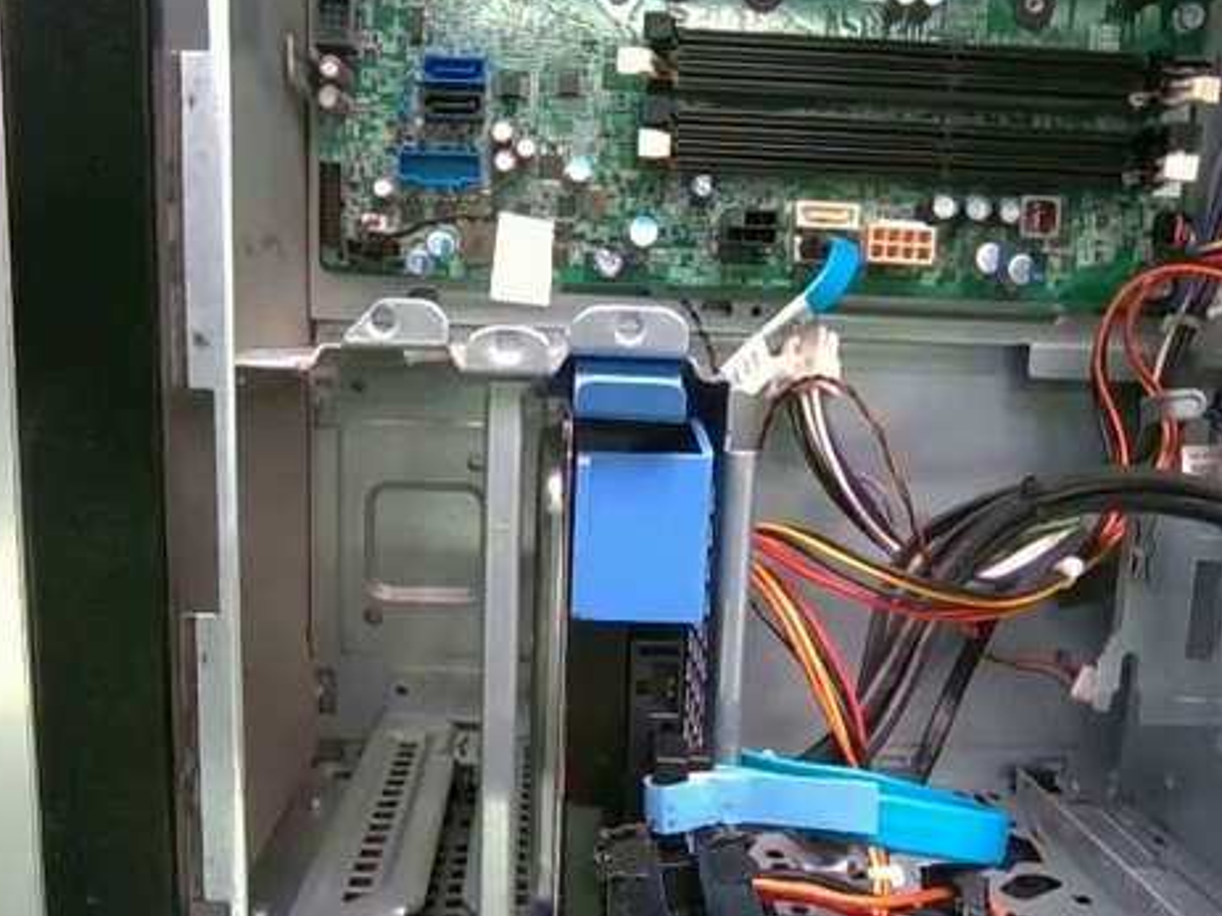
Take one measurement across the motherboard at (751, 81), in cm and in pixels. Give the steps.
Physical size ≈ 23.8 cm
Opposite edges: (309, 77), (1207, 86)
Size in pixels = √((1207 − 309)² + (86 − 77)²) = 898 px
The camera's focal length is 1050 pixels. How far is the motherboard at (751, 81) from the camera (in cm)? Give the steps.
Depth = focal length × physical size / size in pixels = 1050 × 23.8 / 898 = 27.8 cm
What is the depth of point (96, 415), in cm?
13.9
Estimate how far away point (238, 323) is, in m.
0.15
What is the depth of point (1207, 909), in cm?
25.5
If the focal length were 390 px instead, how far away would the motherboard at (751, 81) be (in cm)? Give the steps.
Depth = focal length × physical size / size in pixels = 390 × 23.8 / 898 = 10.3 cm
